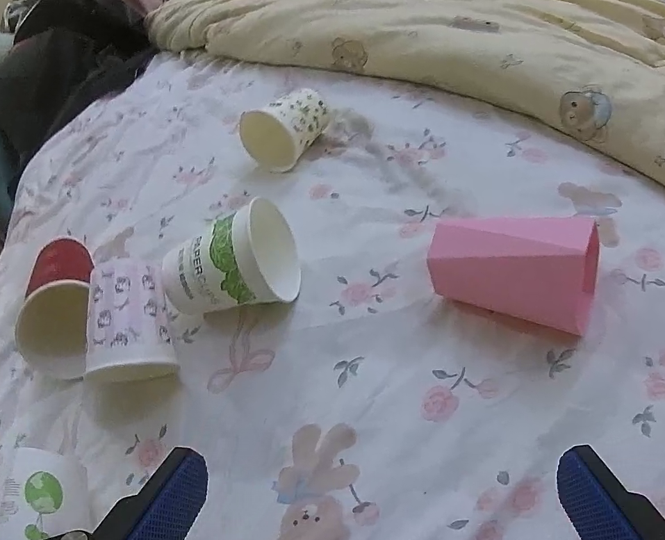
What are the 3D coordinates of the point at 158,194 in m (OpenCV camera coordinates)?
(-0.193, -0.088, 0.445)

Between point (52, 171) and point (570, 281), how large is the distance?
686mm

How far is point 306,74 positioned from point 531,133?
32.5 centimetres

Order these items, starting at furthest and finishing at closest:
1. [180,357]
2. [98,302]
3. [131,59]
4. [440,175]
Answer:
1. [131,59]
2. [440,175]
3. [180,357]
4. [98,302]

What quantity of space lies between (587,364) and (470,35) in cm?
35.3

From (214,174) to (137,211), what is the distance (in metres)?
0.095

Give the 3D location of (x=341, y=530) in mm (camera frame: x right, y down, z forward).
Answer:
(2, 133, 191)

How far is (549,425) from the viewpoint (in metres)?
0.197

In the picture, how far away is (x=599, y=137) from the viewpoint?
0.304m

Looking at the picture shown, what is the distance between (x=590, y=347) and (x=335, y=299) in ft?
0.562

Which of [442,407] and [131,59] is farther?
[131,59]

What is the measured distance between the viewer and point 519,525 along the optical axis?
167 mm

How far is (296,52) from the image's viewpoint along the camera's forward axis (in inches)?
20.94

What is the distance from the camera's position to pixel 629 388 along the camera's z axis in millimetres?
191

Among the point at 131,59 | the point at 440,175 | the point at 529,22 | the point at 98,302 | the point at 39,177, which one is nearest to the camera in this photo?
the point at 98,302

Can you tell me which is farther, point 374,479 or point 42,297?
point 42,297

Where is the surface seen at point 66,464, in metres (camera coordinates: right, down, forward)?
(-0.167, 0.110, 0.205)

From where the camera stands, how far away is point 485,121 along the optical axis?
375 mm

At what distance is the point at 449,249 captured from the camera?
24.8 centimetres

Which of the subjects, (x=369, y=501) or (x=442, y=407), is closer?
(x=369, y=501)

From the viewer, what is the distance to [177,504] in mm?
90

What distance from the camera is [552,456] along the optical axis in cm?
18.5

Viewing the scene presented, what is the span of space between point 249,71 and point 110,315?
0.491m
